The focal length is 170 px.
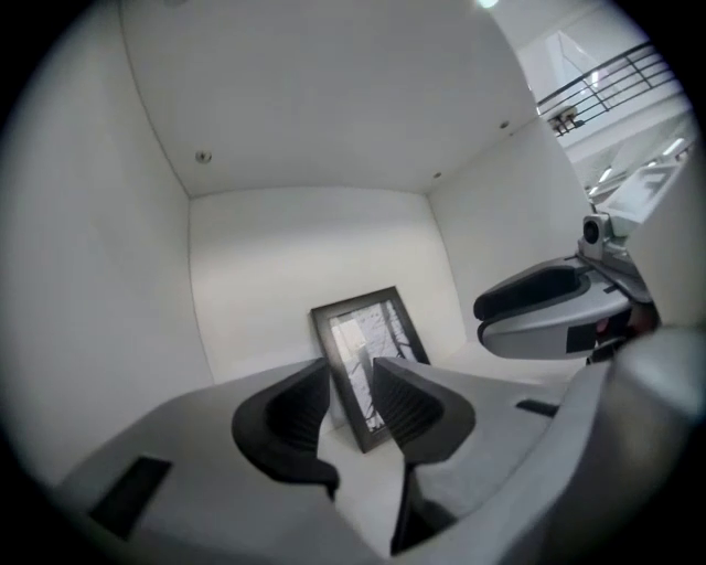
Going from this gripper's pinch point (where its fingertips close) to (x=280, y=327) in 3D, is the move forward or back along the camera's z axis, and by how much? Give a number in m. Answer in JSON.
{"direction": "forward", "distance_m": 0.052}

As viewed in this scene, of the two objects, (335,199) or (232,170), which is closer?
(232,170)

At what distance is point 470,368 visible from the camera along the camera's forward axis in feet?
0.680

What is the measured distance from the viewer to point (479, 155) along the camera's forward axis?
7.25 inches

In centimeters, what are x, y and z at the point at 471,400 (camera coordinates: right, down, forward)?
(4.6, 4.7, 4.8)

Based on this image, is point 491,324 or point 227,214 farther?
point 227,214

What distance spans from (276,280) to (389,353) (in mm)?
148

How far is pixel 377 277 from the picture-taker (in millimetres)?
221

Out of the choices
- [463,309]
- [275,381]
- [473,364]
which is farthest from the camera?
[463,309]

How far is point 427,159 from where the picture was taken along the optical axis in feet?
0.632

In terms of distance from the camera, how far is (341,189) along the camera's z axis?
8.60 inches

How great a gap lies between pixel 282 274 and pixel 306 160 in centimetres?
12.8

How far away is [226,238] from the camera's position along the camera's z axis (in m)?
0.151

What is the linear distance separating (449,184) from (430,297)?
8.07 inches

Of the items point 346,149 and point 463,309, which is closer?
point 346,149

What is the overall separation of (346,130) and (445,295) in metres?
0.282

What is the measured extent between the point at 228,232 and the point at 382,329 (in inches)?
7.96

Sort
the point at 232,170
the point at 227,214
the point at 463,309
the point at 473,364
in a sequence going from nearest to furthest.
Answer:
1. the point at 232,170
2. the point at 227,214
3. the point at 473,364
4. the point at 463,309

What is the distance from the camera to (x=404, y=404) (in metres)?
0.072

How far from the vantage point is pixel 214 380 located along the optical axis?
0.123 m

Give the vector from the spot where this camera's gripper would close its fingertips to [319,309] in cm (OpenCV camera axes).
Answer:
(-4.2, -2.3, 5.8)

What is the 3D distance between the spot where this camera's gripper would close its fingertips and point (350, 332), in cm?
6.2

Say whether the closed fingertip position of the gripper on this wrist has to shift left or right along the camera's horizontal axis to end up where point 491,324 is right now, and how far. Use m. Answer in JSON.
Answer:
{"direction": "right", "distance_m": 0.084}

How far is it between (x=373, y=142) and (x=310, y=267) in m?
0.158

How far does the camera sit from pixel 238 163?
0.413 feet

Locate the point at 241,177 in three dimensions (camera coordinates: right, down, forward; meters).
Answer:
(-0.121, -0.112, 0.144)

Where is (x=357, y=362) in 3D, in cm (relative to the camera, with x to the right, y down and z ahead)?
(0.5, 8.5, 16.1)
